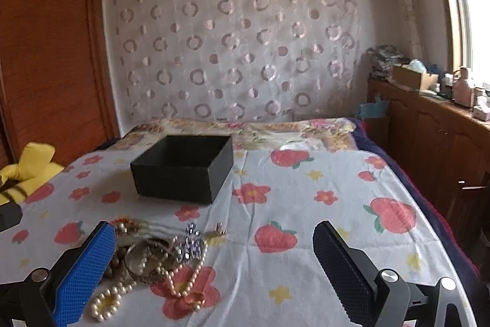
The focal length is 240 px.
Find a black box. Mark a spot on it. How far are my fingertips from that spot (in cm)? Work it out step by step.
Where the fingertips would meet: at (216, 223), depth ≈ 12.9 cm
Black box: at (188, 169), depth ≈ 32.0 cm
Forward = object depth - fingertip depth = 32.0 - 12.9 = 19.1 cm
Right of the fingertips ≈ -3.6 cm
Down from the fingertips ≈ -2.0 cm
Total distance = sqrt(forward^2 + right^2 + down^2) = sqrt(19.1^2 + (-3.6)^2 + (-2.0)^2) = 19.5 cm
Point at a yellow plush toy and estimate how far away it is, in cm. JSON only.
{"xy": [34, 169], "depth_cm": 64.6}
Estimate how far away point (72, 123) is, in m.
1.106
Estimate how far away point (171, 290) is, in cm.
20.8
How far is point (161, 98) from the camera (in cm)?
229.1
